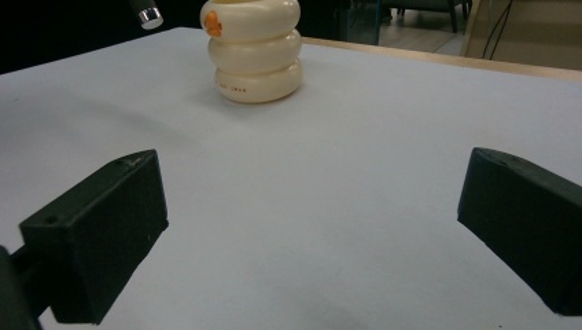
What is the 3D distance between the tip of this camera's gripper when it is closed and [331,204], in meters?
0.090

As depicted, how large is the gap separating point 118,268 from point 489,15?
5.292ft

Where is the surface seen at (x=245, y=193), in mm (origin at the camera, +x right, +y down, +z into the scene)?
(-32, 20, 213)

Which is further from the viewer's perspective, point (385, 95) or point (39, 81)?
point (39, 81)

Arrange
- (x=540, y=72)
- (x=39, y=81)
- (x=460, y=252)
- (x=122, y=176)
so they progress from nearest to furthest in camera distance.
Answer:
(x=122, y=176) → (x=460, y=252) → (x=540, y=72) → (x=39, y=81)

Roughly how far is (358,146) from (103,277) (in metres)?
0.213

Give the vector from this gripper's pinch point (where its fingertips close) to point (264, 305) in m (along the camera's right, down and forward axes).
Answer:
(-0.022, 0.063, 0.033)

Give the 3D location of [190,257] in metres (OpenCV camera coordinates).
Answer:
(-0.058, 0.054, 0.172)

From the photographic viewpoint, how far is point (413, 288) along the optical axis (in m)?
0.146

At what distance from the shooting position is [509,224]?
0.249ft

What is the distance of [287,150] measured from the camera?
0.252 meters

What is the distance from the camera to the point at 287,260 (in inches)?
6.52

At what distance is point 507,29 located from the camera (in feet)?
4.045

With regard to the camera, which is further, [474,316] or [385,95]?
[385,95]

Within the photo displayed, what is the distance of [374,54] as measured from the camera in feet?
1.422

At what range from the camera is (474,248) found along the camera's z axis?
16.1 cm

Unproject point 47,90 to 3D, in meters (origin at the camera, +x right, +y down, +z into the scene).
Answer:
(-0.342, -0.105, 0.417)

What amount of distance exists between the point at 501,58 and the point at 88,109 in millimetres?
1548

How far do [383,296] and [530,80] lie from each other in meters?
0.320

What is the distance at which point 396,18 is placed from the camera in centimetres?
359.4

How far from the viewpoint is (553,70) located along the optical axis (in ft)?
1.272

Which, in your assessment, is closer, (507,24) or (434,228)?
(434,228)

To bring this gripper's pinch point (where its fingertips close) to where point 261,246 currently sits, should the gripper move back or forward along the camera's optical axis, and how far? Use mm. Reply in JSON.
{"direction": "forward", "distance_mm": 62}

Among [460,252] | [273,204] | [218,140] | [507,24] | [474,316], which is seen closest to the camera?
[474,316]

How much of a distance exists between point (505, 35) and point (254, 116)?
4.657ft

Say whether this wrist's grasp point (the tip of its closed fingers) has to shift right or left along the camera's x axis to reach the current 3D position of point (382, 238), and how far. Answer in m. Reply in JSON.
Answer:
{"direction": "right", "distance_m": 0.044}

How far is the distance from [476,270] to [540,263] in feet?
0.313
